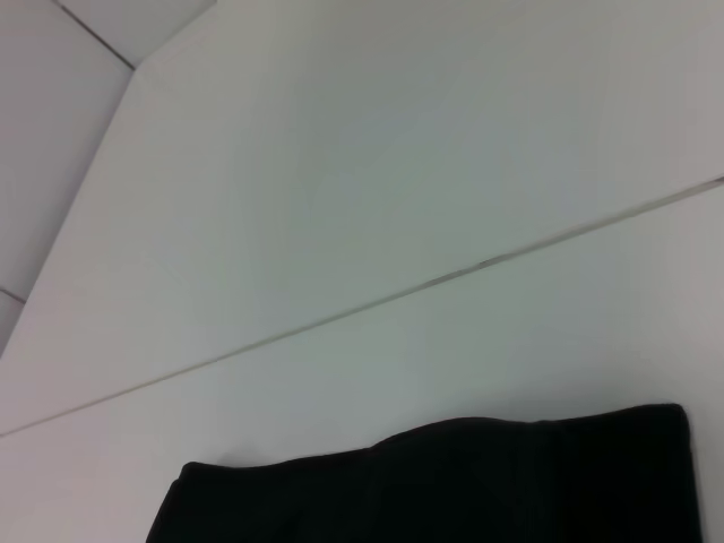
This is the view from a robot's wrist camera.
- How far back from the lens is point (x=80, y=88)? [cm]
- 89.7 cm
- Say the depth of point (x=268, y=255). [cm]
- 48.3 cm
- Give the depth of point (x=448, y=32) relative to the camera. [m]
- 0.488 m
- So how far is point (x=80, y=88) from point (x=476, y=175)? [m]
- 0.696 m
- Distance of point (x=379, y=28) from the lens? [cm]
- 56.0 cm
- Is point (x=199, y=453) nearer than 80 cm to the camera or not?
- yes
